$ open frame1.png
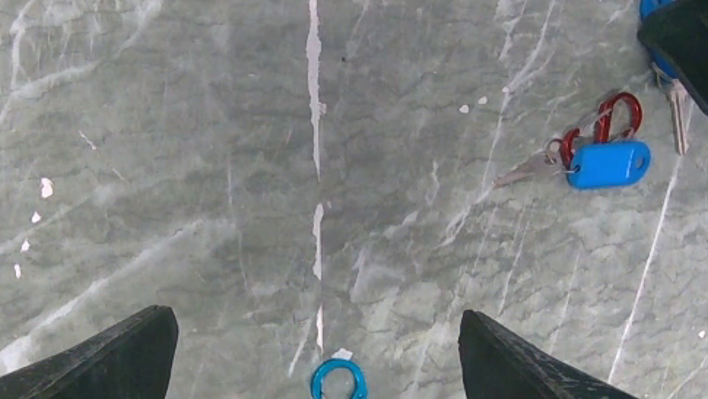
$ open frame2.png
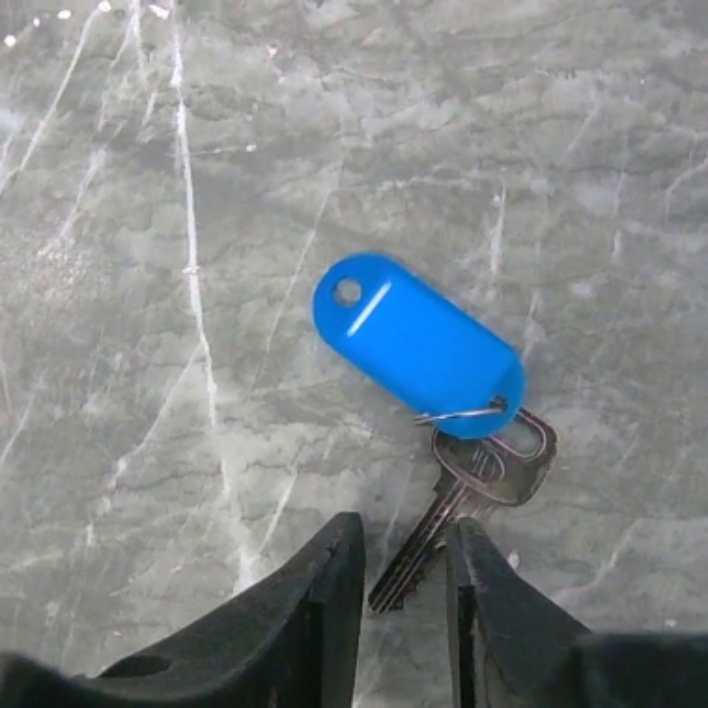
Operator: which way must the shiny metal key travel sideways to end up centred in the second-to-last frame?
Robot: left
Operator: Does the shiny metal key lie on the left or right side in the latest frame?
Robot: right
